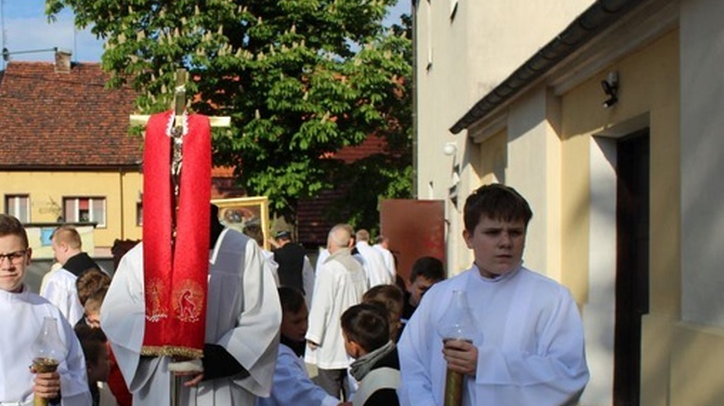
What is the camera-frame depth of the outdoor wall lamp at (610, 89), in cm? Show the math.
Edges: (610, 71), (610, 107)
Actual size across the view ~ 31.3 cm
Apparent size = 107 - 71 = 36 px
Focal length ~ 1150 px
Depth = focal length * actual size / apparent size = 1150 * 31.3 / 36 = 999.9 cm
